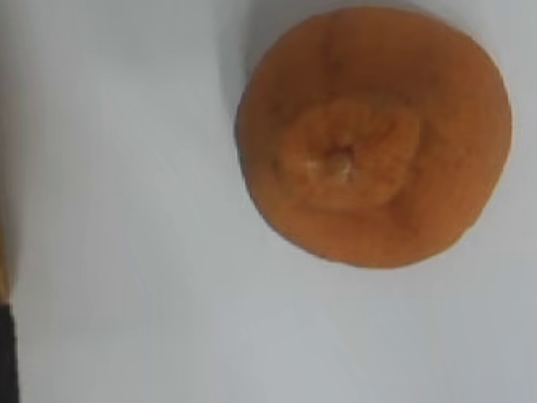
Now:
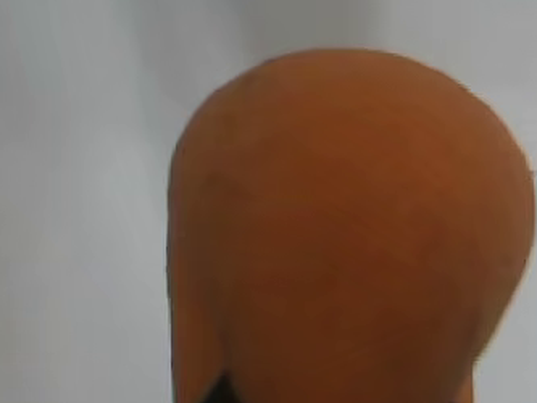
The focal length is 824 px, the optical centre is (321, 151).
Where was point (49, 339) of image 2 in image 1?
[140, 227]
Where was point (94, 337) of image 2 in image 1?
[174, 224]
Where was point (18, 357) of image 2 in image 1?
[115, 242]
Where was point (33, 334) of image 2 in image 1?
[128, 223]
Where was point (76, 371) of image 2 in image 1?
[158, 252]
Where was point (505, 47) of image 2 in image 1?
[469, 5]
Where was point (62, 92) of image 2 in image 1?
[164, 40]
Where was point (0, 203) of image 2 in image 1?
[113, 122]
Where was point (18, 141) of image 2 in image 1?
[130, 75]
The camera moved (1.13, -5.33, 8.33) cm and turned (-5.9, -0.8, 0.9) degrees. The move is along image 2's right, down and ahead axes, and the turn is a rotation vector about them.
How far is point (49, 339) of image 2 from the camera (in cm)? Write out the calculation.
In image 1: (140, 227)
Lens distortion: small
Corrected for the turn = (140, 227) rotated by (5.9, 0.8, -0.9) degrees = (153, 145)
Shift in y = 145 - 339 = -194 px
Pixels from centre = 145 - 151 = -6 px
Depth = (focal length * move down - pixels from centre * move ahead) / shift = (824 * (-5.33) - (-6) * 8.33) / (-194) = (-4391.92 - (-49.98)) / (-194) = -4341.94 / (-194) = 22.4 cm
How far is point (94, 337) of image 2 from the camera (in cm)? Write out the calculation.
In image 1: (174, 224)
Lens distortion: small
Corrected for the turn = (174, 224) rotated by (5.9, 0.8, -0.9) degrees = (187, 141)
Shift in y = 141 - 337 = -196 px
Pixels from centre = 141 - 151 = -10 px
Depth = (focal length * move down - pixels from centre * move ahead) / shift = (824 * (-5.33) - (-10) * 8.33) / (-196) = (-4391.92 - (-83.3)) / (-196) = -4308.62 / (-196) = 22.0 cm
